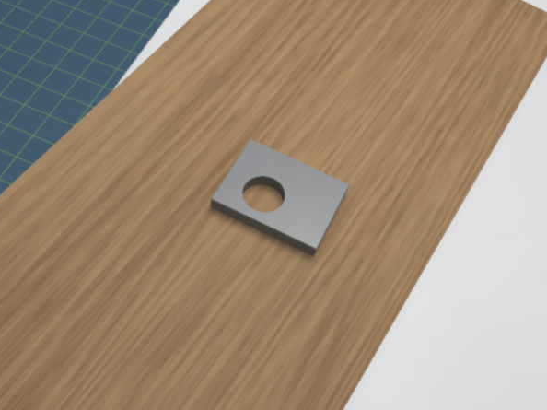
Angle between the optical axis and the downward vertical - 32 deg
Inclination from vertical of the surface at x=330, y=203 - 90 deg
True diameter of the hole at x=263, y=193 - 0.030 metres
